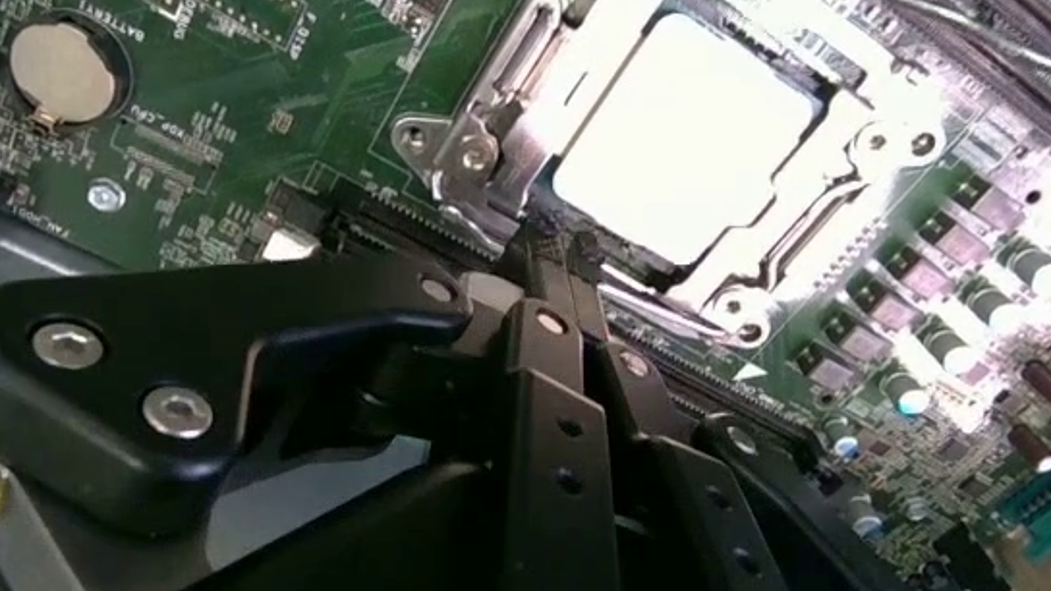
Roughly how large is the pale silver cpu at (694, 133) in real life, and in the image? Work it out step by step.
Real size ≈ 4.4 cm
Endpoints: (624, 237), (749, 54)
Size in pixels = √((749 - 624)² + (237 - 54)²) = 222 px
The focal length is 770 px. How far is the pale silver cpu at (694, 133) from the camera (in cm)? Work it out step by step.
Distance = focal length × real size / size in pixels = 770 × 4.4 / 222 = 15.3 cm
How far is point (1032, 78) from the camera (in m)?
0.153
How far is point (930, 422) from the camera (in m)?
0.204
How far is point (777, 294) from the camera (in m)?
0.182
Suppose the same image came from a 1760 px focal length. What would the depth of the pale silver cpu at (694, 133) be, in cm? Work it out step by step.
Distance = focal length × real size / size in pixels = 1760 × 4.4 / 222 = 34.9 cm
